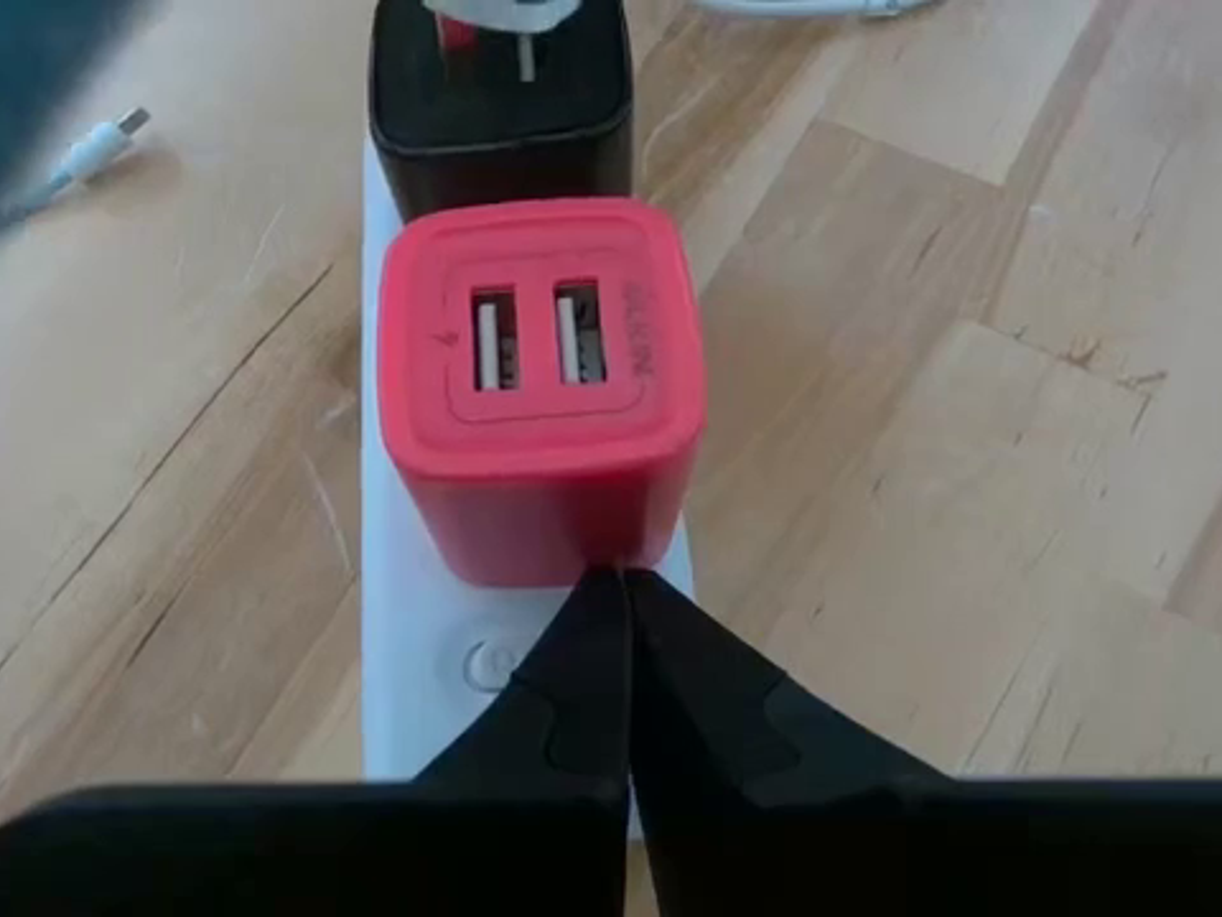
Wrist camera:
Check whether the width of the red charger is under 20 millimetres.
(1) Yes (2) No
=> (2)
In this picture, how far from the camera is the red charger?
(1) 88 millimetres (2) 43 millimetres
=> (1)
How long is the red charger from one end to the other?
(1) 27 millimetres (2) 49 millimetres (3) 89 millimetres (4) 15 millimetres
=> (2)
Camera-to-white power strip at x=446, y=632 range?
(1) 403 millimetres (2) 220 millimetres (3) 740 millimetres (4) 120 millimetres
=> (4)
